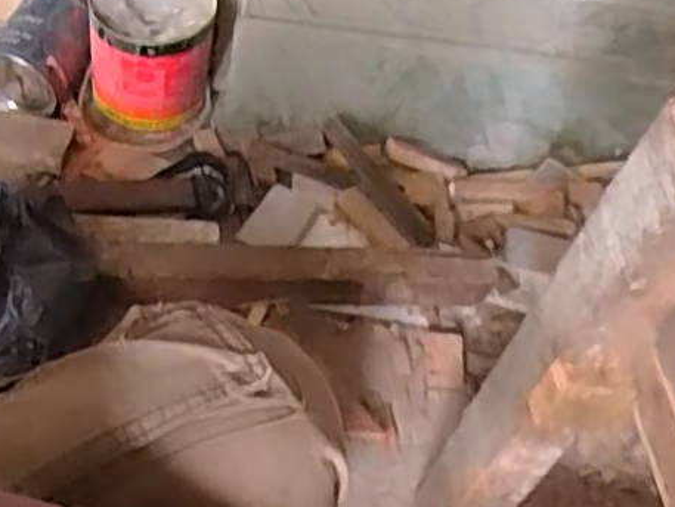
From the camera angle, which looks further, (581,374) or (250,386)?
(581,374)

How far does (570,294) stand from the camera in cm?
60.2

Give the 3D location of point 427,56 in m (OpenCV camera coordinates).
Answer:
(0.109, -0.245, 1.120)

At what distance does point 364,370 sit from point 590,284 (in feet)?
1.419

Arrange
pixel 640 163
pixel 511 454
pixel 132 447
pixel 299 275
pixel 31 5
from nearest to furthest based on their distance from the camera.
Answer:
pixel 132 447 → pixel 640 163 → pixel 511 454 → pixel 299 275 → pixel 31 5

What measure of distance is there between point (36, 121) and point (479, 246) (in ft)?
1.764

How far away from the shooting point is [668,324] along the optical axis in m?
0.600

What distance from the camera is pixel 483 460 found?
28.12 inches

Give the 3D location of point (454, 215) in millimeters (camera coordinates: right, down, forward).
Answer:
(131, -48, 1080)

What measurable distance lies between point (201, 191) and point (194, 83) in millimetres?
135

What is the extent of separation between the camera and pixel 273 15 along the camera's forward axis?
1.073 metres

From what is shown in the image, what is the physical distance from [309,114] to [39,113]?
1.110 feet

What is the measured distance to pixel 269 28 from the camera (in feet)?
3.542

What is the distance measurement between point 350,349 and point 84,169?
36.7cm

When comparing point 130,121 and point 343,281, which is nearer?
point 343,281

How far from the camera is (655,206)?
510mm

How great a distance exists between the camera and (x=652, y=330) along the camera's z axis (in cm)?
58.4

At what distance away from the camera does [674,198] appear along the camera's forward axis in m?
0.494

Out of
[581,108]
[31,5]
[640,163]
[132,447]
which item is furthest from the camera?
[581,108]

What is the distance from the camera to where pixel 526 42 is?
1.144m

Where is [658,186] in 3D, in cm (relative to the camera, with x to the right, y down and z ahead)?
(16.6, -3.7, 50.6)

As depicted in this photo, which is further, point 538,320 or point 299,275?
point 299,275

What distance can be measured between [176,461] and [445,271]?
0.641 metres
